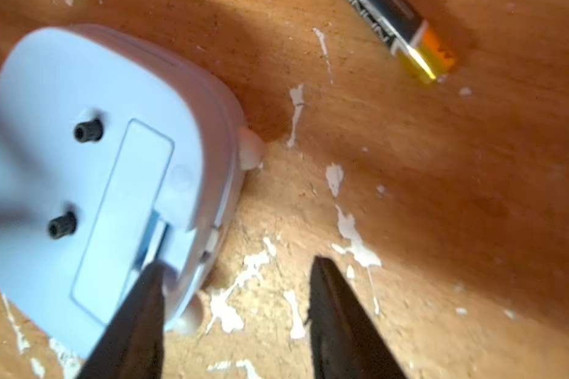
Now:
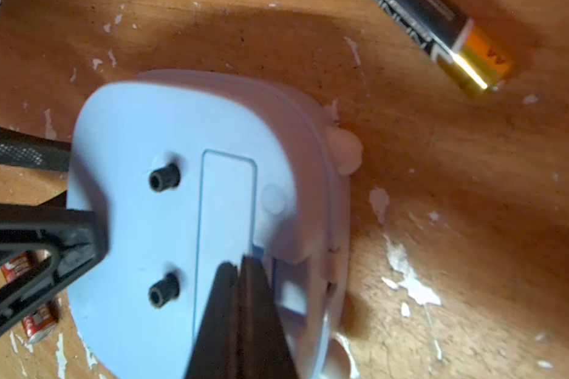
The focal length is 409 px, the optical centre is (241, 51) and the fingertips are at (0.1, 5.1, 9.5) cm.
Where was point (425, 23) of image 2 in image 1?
[389, 20]
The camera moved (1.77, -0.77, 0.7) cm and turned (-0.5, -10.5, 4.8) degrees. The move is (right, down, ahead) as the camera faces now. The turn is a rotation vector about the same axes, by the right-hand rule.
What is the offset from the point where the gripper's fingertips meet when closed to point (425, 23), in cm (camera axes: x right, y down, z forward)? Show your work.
In image 1: (389, 20)
Lens distortion: small
With the camera's turn undone = (389, 20) rotated by (0.5, 10.5, -4.8) degrees = (477, -3)
Parallax in x = 477 - 425 = 52 px
Pixels from centre = 477 - 241 = 236 px
Depth = (focal length * move right - pixels from centre * move ahead) / parallax = (409 * 1.77 - 236 * 0.7) / 52 = (723.93 - 165.2) / 52 = 558.73 / 52 = 10.7 cm
Right of the camera = (x - centre x) * depth / focal length = (425 - 241) * 10.7 / 409 = 4.8 cm
Down from the camera = (y - centre y) * depth / focal length = (23 - 51) * 10.7 / 409 = -0.7 cm
From the fingertips = (right, down, depth) - fingertips = (4.8, -0.7, 10.7) - (0.1, 5.1, 9.5) = (4.7, -5.8, 1.2) cm
Would the fingertips close on that exact spot? no
